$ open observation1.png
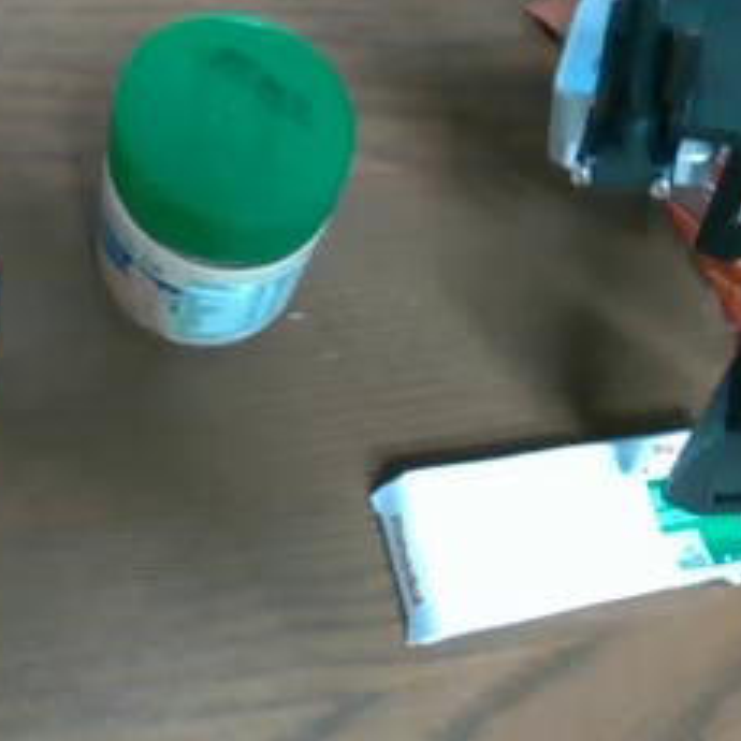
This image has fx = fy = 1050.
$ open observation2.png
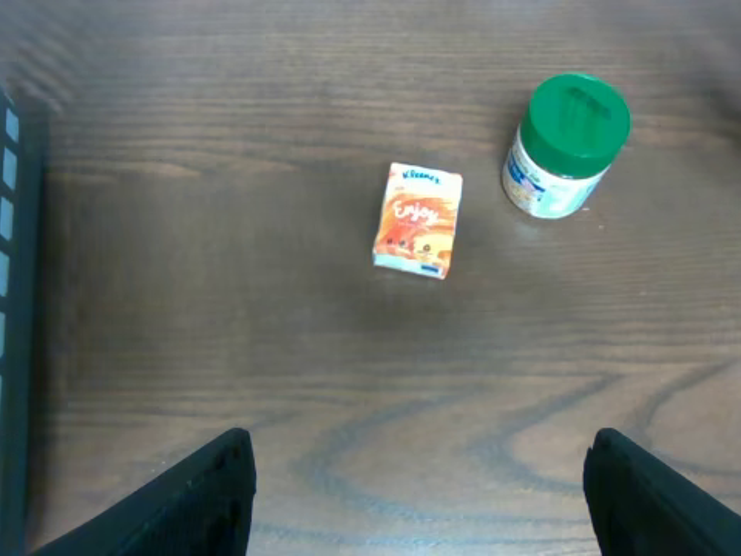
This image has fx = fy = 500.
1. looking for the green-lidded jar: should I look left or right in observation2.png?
right
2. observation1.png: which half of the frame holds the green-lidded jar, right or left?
left
